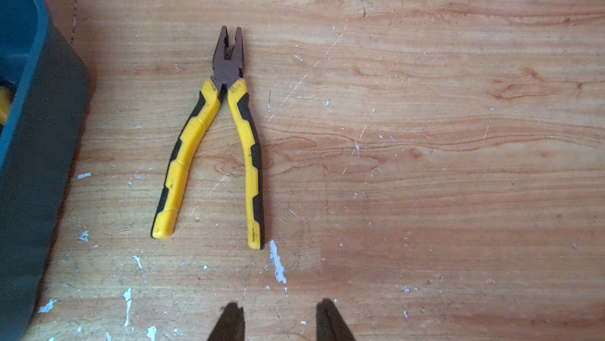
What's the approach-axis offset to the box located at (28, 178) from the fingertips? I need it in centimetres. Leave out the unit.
7.6
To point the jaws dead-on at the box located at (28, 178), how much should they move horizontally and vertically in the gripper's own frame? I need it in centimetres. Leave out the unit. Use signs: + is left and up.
[15.1, 0.9]
